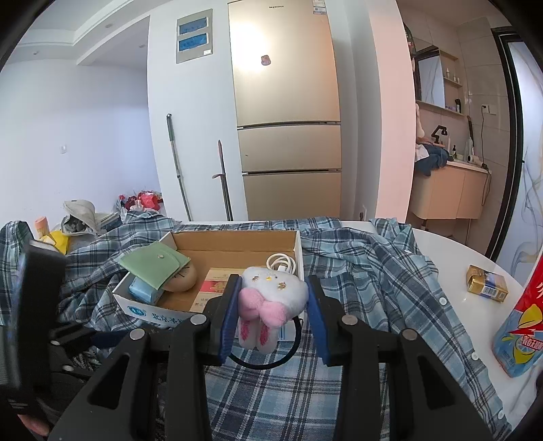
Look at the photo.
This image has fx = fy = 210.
Prompt: Is the spot at pixel (422,186) less than 0.5 m out from the lens? True or false?
Response: False.

Prompt: Please determine how far apart the spot at pixel (113,326) and the spot at pixel (172,189) are. I need it in meters.
Response: Approximately 1.726 m.

Prompt: Who is nearer to the camera, the spot at pixel (113,326) or the spot at pixel (412,168)?
Response: The spot at pixel (113,326).

Prompt: For the spot at pixel (283,203) and the spot at pixel (433,312), which is farther from the camera?
Response: The spot at pixel (283,203).

Prompt: Guess how far the spot at pixel (363,316) is from the lens. I need it in meters.
Response: Approximately 0.214 m.

Prompt: What's the distance to the spot at pixel (172,189) from the camera position (meters)?
Response: Approximately 1.709 m.

Prompt: So how far is the spot at pixel (363,316) from the spot at pixel (422,186) (meters)?
Response: Approximately 1.251 m.

